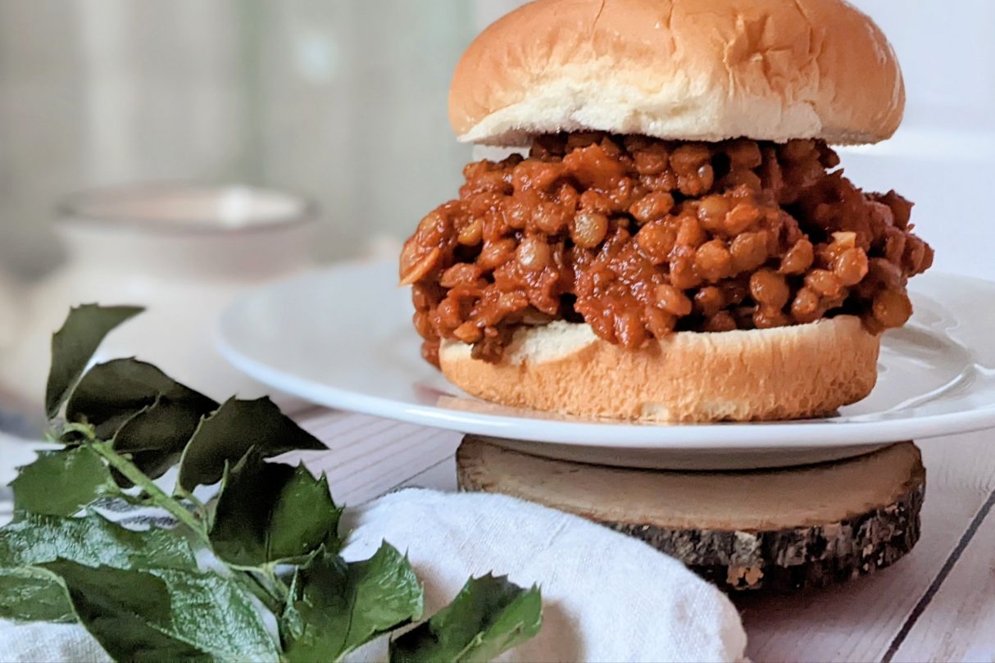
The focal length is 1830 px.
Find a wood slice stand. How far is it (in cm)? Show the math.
Location: (732, 512)
Opposite edges: (460, 482), (916, 531)
Apparent size = sqrt((916 - 460)^2 + (531 - 482)^2) = 459 px
Actual size: about 10.1 cm
Depth = focal length * actual size / apparent size = 1830 * 10.1 / 459 = 40.3 cm
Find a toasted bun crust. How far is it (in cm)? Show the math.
Location: (680, 65)
Opposite edges: (457, 69), (899, 65)
Apparent size = sqrt((899 - 457)^2 + (69 - 65)^2) = 442 px
Actual size: about 10.6 cm
Depth = focal length * actual size / apparent size = 1830 * 10.6 / 442 = 43.9 cm
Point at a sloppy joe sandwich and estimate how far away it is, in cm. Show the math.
Location: (669, 205)
Opposite edges: (415, 307), (899, 118)
Apparent size = sqrt((899 - 415)^2 + (307 - 118)^2) = 520 px
Actual size: about 12.5 cm
Depth = focal length * actual size / apparent size = 1830 * 12.5 / 520 = 44.0 cm
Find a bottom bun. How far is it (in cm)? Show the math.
Location: (675, 372)
Opposite edges: (444, 372), (875, 369)
Apparent size = sqrt((875 - 444)^2 + (372 - 369)^2) = 431 px
Actual size: about 10.2 cm
Depth = focal length * actual size / apparent size = 1830 * 10.2 / 431 = 43.3 cm
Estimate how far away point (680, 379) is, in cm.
42.8
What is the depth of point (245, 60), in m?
0.641
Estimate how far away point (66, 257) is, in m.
0.549
